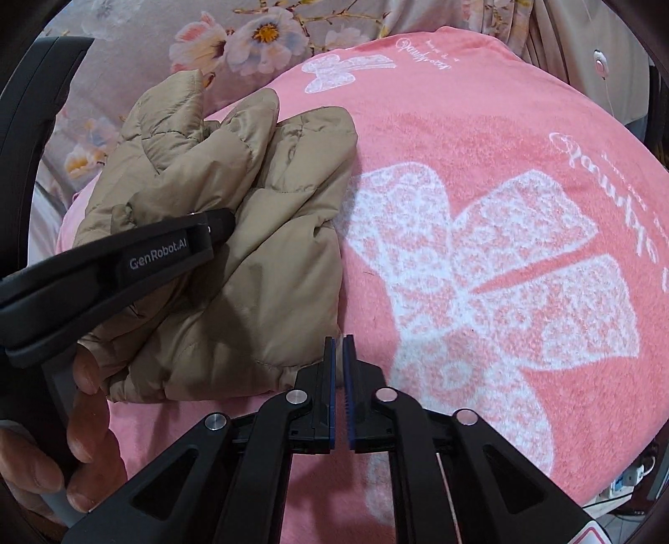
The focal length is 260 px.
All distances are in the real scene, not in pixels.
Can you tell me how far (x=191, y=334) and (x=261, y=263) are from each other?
5.9cm

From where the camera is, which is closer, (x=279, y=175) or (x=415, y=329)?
(x=415, y=329)

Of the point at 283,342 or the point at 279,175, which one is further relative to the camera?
the point at 279,175

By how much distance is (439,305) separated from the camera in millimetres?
146

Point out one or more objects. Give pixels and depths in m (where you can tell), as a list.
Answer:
- jacket [234,268]
- pink blanket [480,138]: 0.206 m

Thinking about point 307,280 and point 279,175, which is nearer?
point 307,280

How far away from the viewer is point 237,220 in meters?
0.152

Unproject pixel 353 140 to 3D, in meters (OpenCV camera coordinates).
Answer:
(0.013, -0.107, 0.180)

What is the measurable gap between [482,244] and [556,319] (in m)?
0.073

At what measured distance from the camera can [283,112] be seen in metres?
0.400

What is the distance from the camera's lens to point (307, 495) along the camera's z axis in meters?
0.106

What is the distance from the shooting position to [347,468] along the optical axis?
0.111m

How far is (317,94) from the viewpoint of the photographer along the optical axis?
1.322 feet

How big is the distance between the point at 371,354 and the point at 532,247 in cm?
13.3

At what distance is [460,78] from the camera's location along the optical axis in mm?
328

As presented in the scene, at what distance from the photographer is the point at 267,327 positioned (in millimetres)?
131

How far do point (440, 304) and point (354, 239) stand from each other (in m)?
0.080

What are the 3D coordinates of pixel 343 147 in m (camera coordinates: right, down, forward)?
(0.005, -0.098, 0.176)
